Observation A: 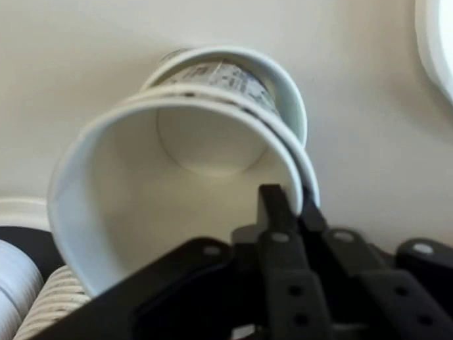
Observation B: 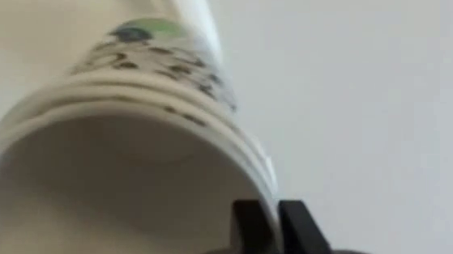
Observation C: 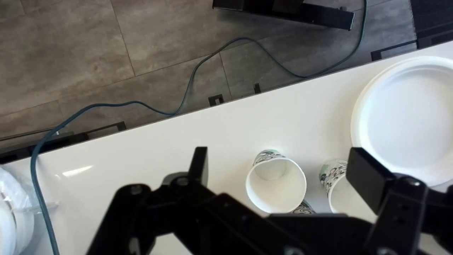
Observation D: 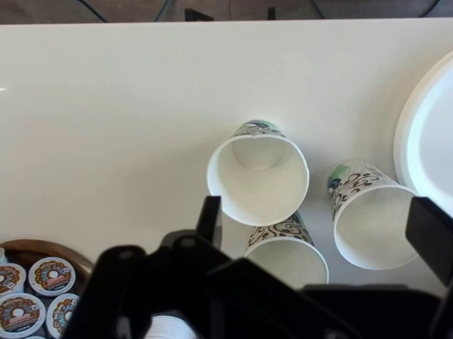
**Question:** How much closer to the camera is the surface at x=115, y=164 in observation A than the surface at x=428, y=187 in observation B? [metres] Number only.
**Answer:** 0.164

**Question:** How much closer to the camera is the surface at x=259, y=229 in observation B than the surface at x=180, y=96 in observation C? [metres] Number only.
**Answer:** 1.216

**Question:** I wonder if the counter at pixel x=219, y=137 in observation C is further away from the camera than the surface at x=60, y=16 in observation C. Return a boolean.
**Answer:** false

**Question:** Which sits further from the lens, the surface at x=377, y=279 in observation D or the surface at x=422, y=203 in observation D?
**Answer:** surface at x=377, y=279 in observation D

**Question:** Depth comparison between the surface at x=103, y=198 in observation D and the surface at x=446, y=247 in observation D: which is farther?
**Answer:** surface at x=103, y=198 in observation D

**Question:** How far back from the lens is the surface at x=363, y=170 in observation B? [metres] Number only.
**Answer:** 0.349

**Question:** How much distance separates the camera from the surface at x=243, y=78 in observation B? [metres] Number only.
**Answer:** 0.303

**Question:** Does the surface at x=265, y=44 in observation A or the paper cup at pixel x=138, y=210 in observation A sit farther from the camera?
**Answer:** surface at x=265, y=44 in observation A

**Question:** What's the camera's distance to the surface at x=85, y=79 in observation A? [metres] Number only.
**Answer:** 0.341

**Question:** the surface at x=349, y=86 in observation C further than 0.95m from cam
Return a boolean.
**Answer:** false

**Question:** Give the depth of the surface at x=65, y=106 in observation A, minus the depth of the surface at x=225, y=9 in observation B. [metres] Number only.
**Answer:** 0.063

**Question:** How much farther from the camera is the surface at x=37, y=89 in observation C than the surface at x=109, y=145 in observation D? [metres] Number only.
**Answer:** 1.018

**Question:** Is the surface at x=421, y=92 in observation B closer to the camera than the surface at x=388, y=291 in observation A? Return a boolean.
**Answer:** false

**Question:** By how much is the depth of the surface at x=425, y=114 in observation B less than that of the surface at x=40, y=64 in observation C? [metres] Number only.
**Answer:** 1.064

